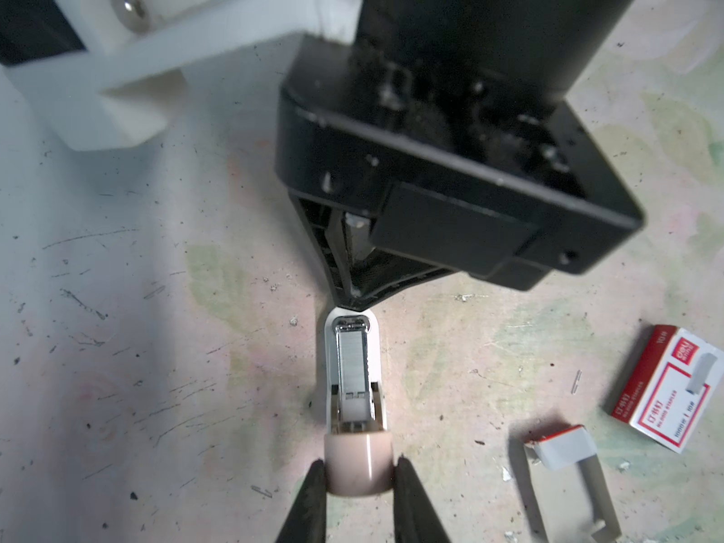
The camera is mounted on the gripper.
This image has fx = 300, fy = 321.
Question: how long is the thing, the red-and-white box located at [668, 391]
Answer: ~5.1 cm.

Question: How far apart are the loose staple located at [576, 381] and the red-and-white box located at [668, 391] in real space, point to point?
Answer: ~3.8 cm.

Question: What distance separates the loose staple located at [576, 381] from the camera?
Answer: ~16.2 cm.

